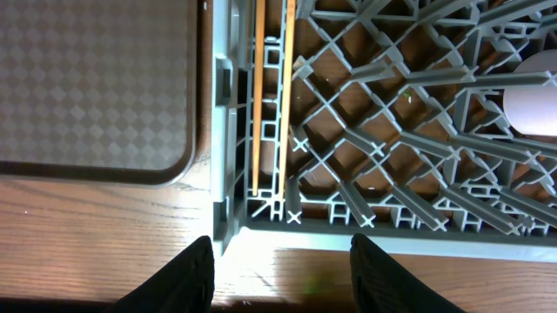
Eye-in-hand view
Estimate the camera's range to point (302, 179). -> 29.2 cm.
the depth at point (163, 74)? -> 27.2 cm.
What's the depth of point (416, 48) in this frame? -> 26.2 cm.
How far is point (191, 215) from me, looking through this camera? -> 30.4 cm.
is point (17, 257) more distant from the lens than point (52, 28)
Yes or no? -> Yes.
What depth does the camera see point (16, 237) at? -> 31.4 cm.
